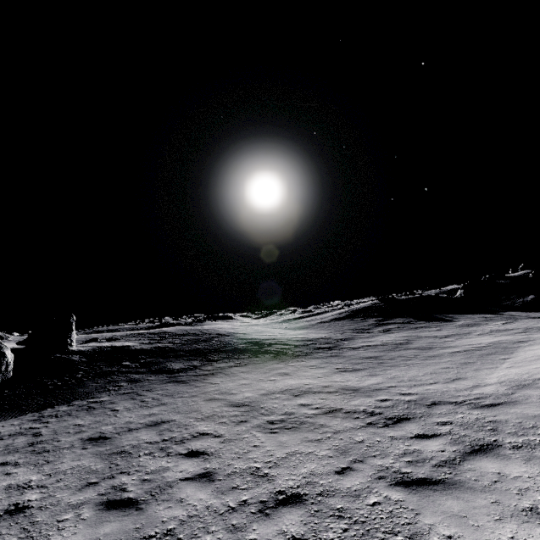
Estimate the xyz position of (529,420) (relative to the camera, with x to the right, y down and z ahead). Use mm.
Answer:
(5856, 3448, 6107)

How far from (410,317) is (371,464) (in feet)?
87.3

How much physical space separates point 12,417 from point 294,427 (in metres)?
13.0

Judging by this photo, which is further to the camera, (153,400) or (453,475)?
(153,400)

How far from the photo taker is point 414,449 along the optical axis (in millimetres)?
5942

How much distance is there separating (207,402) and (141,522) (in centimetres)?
626

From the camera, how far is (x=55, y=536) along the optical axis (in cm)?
477

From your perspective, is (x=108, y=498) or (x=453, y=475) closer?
(x=453, y=475)

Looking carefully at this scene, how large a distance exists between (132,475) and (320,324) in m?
28.1

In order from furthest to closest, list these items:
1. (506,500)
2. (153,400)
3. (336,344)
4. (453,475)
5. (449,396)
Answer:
(336,344) > (153,400) > (449,396) > (453,475) > (506,500)

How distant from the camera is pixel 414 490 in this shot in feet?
15.2

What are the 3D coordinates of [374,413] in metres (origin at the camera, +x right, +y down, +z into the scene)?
(3.14, 4.37, 8.14)

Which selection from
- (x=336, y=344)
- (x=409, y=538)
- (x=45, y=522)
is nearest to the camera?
(x=409, y=538)

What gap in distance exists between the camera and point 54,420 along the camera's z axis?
1097 cm

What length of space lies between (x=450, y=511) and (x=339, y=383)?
7.55 meters

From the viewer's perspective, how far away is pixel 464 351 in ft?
45.2

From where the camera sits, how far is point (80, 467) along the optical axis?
7.11 m

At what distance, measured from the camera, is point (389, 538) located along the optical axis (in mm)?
3759

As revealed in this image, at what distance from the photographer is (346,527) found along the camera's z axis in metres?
4.10

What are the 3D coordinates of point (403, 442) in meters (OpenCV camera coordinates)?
(3.12, 4.07, 6.29)

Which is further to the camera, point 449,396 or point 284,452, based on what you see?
point 449,396

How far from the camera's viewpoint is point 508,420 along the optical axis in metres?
6.31

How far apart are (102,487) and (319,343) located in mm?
16504
